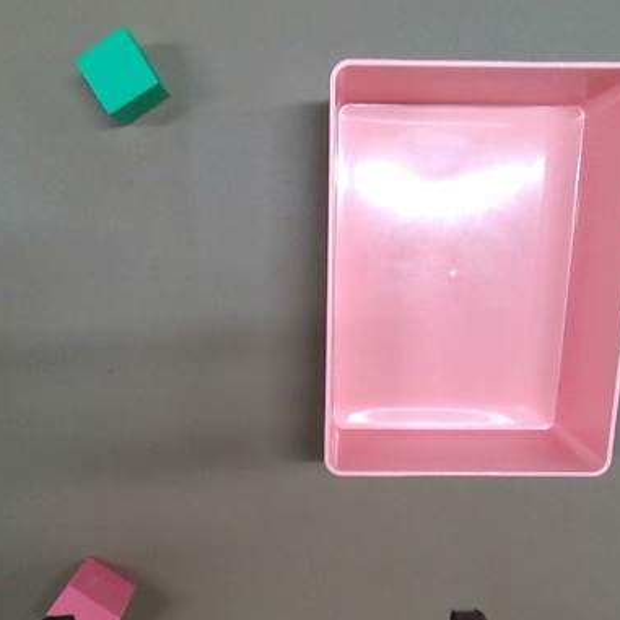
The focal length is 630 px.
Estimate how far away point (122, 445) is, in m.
0.627
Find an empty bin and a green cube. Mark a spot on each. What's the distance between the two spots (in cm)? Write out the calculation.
Empty bin: at (482, 464), depth ≈ 55.2 cm
Green cube: at (119, 75), depth ≈ 49.8 cm
Difference in the image plane ≈ 43.8 cm
Depth difference = 55.2 - 49.8 = 5.4 cm
Distance = √(difference in the image plane² + depth difference²) = √(43.8² + 5.4²) = 44.1 cm
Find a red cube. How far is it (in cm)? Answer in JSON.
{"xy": [93, 601], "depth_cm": 60.5}
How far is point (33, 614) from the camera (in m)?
0.675
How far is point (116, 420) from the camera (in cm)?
62.0
